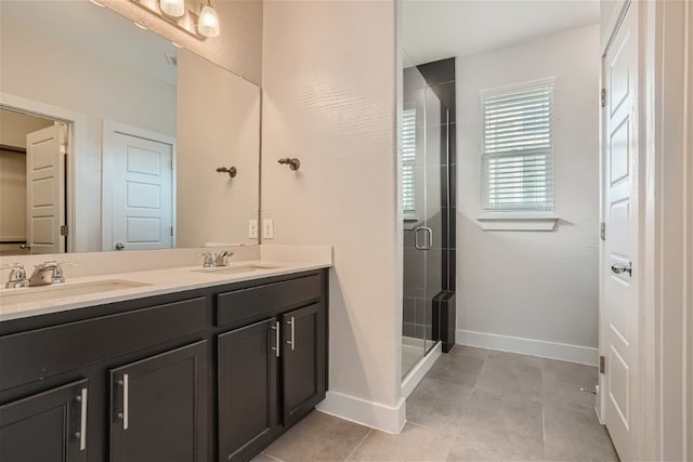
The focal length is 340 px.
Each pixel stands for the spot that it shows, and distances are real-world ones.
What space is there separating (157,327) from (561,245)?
9.56 feet

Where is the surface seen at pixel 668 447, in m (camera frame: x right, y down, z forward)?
(1.04, 0.70, 1.10)

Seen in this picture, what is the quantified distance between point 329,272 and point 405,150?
1.04 meters

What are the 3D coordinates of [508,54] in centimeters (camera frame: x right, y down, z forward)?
(143, -155, 299)

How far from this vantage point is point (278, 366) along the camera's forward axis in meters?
1.63

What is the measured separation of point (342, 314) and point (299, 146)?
3.46 feet

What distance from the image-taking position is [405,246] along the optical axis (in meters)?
2.42

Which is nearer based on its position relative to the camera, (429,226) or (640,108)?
(640,108)

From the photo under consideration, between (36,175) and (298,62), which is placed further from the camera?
(298,62)

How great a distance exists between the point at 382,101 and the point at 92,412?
5.79 ft

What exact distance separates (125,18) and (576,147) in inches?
122

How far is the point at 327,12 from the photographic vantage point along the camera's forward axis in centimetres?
202

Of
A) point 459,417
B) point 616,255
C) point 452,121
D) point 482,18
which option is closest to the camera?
point 616,255

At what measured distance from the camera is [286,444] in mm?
1686

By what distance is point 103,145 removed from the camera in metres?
1.54

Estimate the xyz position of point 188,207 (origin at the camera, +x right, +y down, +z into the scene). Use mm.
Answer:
(-877, -133, 1890)

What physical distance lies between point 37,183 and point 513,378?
2932 mm

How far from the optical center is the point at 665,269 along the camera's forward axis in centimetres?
111

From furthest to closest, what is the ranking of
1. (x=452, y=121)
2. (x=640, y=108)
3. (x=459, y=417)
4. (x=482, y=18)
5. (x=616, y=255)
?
(x=452, y=121), (x=482, y=18), (x=459, y=417), (x=616, y=255), (x=640, y=108)

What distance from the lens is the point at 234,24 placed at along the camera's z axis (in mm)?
2059

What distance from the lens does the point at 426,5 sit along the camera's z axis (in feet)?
8.12

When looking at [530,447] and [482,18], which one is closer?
[530,447]

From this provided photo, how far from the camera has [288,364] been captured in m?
1.68
